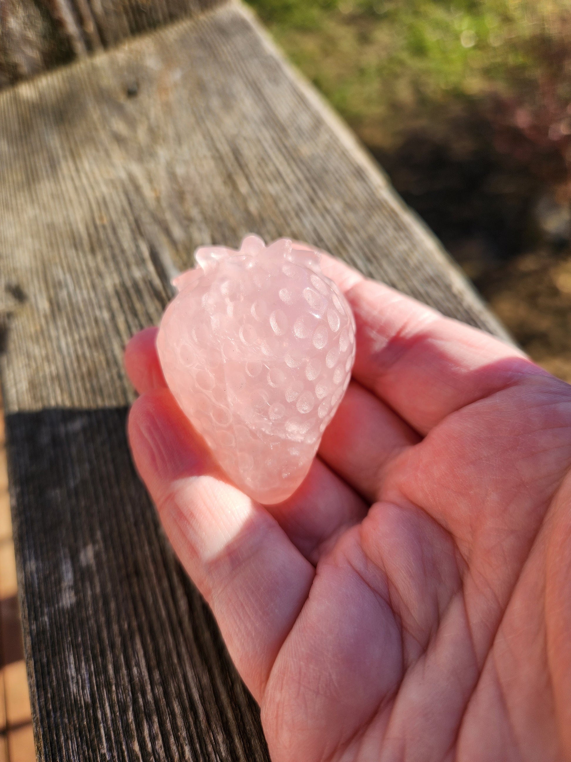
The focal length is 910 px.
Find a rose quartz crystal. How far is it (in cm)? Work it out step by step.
Pixel: (260, 359)
Opposite edges: (250, 235), (269, 503)
Apparent size = √((269 − 250)² + (503 − 235)²) = 269 px
Physical size ≈ 5.0 cm
Distance = focal length × physical size / apparent size = 910 × 5.0 / 269 = 16.9 cm
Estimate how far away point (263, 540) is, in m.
0.165
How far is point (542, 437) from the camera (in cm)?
15.6
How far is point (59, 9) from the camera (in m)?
0.239
